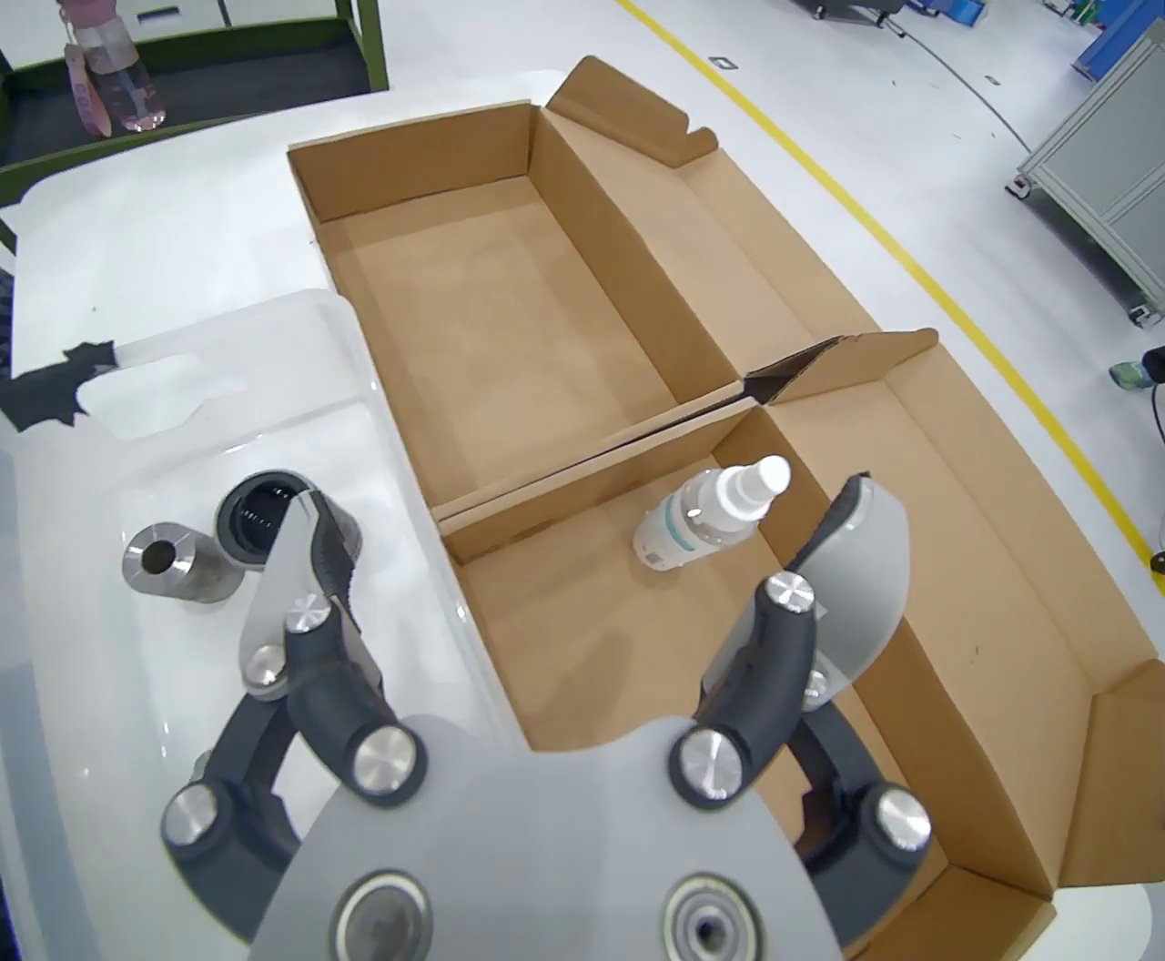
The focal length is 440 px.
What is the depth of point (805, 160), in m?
1.644
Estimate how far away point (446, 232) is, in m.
0.385
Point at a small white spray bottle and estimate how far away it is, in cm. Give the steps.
Location: (706, 518)
Opposite edges: (698, 473), (727, 547)
Span in pixels = √((727 − 698)² + (547 − 473)²) = 79 px
Physical span ≈ 3.9 cm
Depth = focal length × physical span / span in pixels = 440 × 3.9 / 79 = 21.7 cm
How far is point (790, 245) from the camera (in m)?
0.456
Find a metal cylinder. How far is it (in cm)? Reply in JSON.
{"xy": [171, 567], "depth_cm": 21.8}
